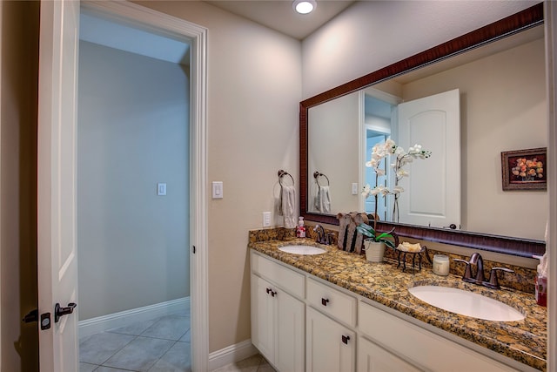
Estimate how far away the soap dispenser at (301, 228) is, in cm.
218.4
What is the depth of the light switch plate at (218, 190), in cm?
187.8
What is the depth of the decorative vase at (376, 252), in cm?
150.8
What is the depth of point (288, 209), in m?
2.113
